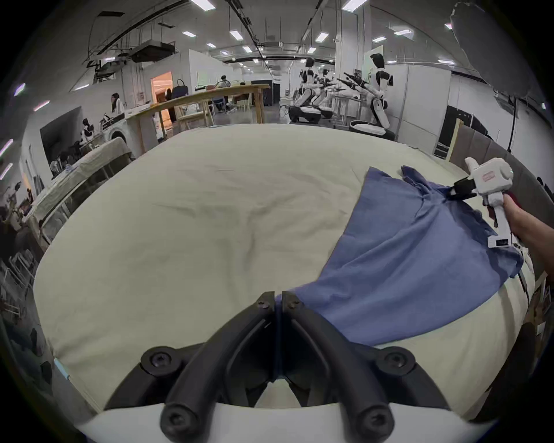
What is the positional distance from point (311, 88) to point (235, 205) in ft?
12.221

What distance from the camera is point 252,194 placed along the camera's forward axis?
22.2cm

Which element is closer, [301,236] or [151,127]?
[301,236]

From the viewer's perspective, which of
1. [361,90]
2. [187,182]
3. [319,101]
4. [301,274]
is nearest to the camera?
[301,274]

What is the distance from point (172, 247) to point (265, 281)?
11.0cm

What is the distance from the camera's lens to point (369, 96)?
1.669m

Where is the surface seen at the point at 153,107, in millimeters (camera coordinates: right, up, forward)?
(-1642, 1531, 1408)

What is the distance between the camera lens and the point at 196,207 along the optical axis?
203mm

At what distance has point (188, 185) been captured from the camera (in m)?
0.241

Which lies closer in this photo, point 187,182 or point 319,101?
point 187,182

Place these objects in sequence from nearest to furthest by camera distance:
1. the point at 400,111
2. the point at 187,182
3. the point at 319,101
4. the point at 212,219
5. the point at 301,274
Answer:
the point at 301,274 < the point at 212,219 < the point at 187,182 < the point at 400,111 < the point at 319,101

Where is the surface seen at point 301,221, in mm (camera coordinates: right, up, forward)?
(28, 0, 188)

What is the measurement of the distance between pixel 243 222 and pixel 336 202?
0.428 feet

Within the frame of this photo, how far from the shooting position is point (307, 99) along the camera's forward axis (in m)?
2.846

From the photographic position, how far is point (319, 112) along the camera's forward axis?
9.589ft

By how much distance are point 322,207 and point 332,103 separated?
15.981 feet

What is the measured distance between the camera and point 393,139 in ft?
6.159

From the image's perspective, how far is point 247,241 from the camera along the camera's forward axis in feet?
0.552

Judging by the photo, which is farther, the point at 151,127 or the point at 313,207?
the point at 151,127

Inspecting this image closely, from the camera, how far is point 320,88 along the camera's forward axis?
261.9 centimetres

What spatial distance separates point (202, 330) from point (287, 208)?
0.160m

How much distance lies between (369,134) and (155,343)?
2728 mm

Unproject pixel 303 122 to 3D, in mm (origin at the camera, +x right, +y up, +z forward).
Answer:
(562, 2169, 3127)
